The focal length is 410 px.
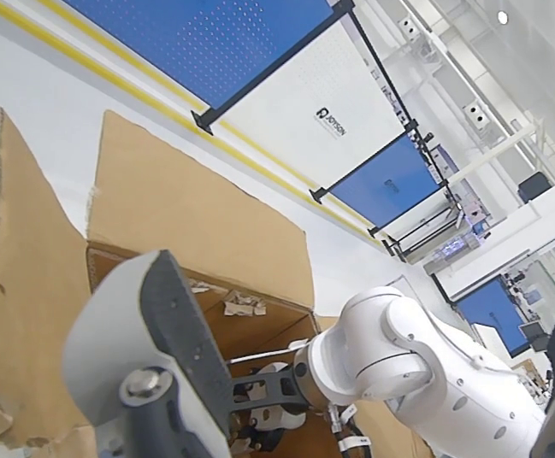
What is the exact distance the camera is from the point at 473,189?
6.296 meters

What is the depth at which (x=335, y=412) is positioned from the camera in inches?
16.19

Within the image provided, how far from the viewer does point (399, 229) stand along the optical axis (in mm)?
5121

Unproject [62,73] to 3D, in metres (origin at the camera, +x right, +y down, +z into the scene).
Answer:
(-0.873, -0.636, 1.942)

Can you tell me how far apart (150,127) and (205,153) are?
0.416 m

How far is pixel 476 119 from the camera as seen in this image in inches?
249.84

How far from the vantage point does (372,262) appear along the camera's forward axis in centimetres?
438.6

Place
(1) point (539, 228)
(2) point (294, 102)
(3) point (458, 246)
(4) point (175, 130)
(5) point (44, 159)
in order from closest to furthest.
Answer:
(5) point (44, 159) < (4) point (175, 130) < (2) point (294, 102) < (1) point (539, 228) < (3) point (458, 246)

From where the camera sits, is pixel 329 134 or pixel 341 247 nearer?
pixel 329 134

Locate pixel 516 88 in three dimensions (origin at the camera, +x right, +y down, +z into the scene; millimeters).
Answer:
(4084, -2505, 6563)

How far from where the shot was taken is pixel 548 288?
6235 mm

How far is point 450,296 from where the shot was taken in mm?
5999

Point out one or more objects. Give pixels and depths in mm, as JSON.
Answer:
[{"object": "box", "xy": [197, 212], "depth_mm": 423}]

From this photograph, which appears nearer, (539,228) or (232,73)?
(232,73)

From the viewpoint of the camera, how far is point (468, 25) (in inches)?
277.19

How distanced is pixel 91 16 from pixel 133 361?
2404 millimetres

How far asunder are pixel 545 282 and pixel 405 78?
4261mm

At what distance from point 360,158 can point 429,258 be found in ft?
9.888
